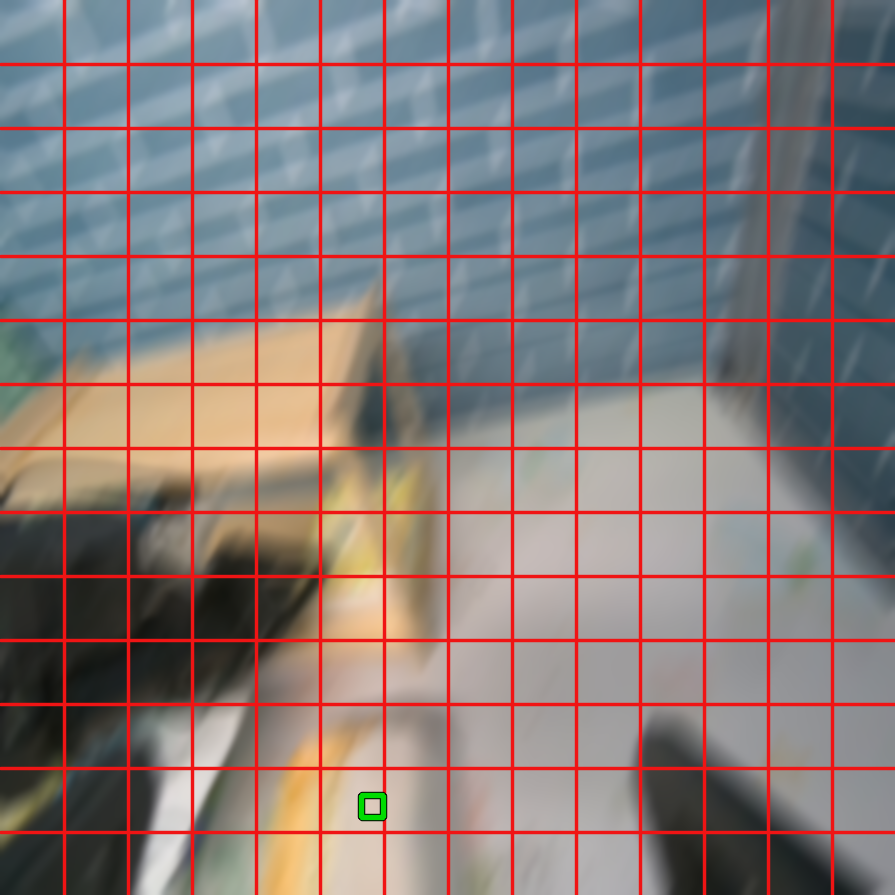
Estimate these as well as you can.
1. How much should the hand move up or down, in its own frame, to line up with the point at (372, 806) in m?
Down by 0.224 metres.
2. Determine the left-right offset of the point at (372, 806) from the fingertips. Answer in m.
Left by 0.008 metres.
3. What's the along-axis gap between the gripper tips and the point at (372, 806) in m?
Approximately 0.125 metres.
